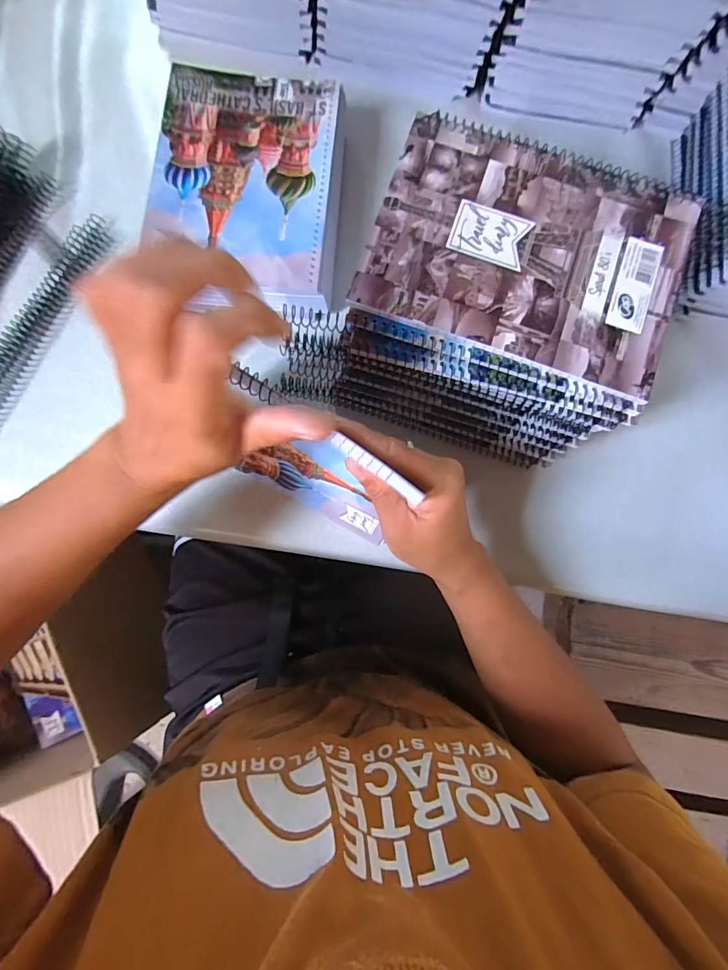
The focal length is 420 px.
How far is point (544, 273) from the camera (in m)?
0.271
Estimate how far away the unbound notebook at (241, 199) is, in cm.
37.6
